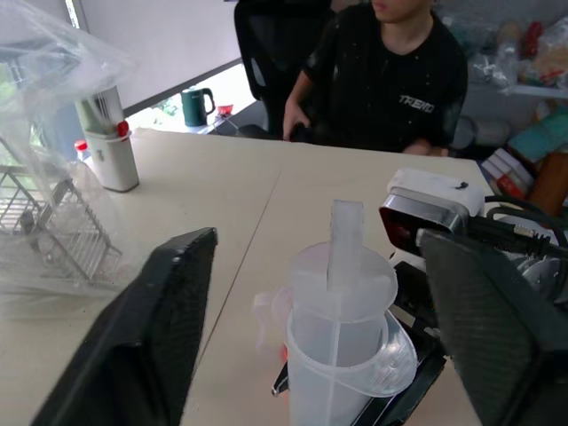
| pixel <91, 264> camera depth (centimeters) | 38 |
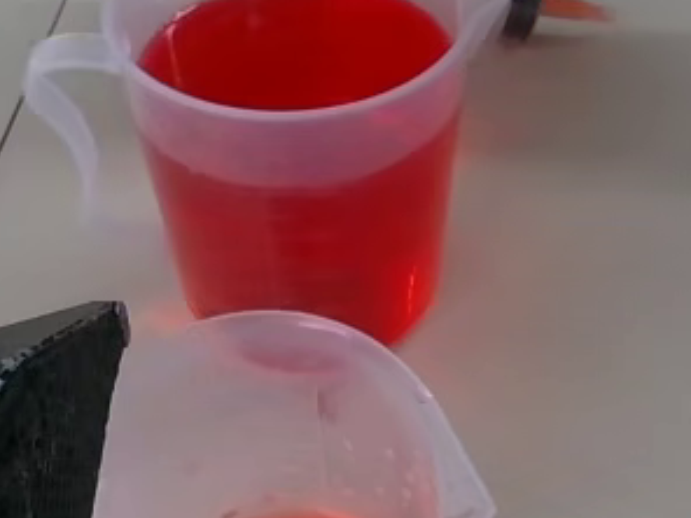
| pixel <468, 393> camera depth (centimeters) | 27 |
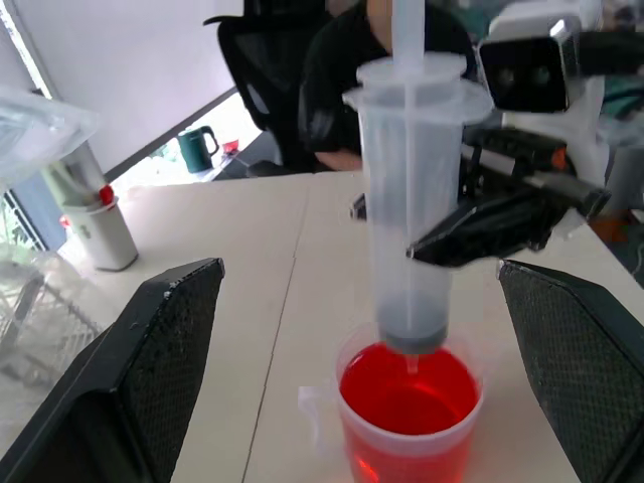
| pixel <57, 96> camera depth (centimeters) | 89 |
